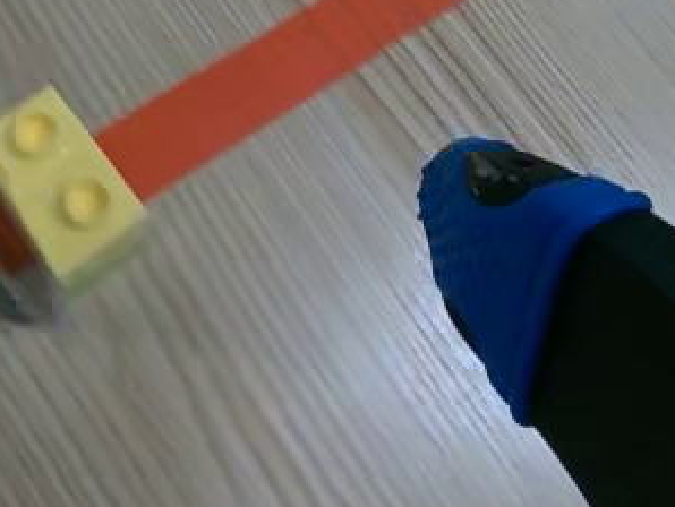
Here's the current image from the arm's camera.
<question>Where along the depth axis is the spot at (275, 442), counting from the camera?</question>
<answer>8.0 in</answer>
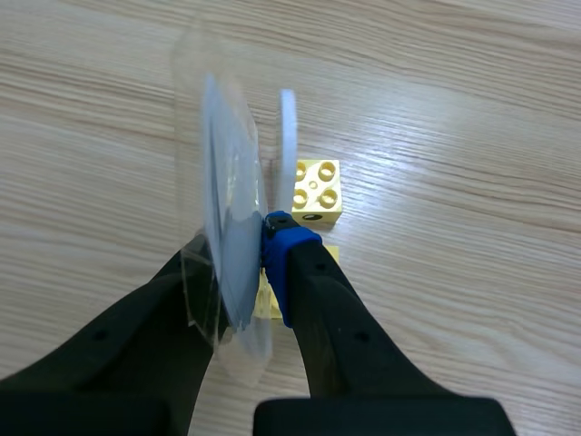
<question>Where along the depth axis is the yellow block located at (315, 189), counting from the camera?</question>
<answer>7.9 in</answer>
